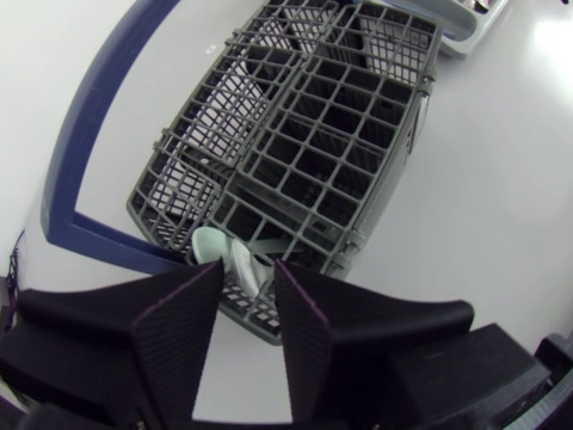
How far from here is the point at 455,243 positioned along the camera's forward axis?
8.06 inches

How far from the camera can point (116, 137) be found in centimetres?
39.7

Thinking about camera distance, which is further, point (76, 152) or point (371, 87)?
point (371, 87)

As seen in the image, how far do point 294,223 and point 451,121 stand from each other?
20.9cm

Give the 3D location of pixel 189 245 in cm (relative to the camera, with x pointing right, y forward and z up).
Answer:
(-5.5, 14.8, -1.8)

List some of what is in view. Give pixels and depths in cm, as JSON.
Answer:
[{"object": "blue handle", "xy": [67, 170], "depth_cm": 6.3}, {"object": "pale utensil", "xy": [244, 264], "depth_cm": 12.4}]

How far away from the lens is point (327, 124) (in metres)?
0.142

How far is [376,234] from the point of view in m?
0.231

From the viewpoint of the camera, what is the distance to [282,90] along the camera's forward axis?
14.8 centimetres

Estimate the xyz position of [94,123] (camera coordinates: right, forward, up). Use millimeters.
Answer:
(-58, 64, 27)

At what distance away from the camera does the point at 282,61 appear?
0.516ft

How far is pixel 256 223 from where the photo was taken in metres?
0.149

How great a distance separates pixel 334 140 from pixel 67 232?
12.8 centimetres

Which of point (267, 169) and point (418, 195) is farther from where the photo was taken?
point (418, 195)

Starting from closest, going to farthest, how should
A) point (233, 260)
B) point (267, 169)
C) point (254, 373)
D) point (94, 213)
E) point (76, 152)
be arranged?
point (76, 152), point (233, 260), point (267, 169), point (254, 373), point (94, 213)

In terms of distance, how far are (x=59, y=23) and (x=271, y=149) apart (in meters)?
0.589

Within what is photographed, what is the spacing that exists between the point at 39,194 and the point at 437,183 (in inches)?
33.12

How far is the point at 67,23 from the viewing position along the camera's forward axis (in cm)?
31.0
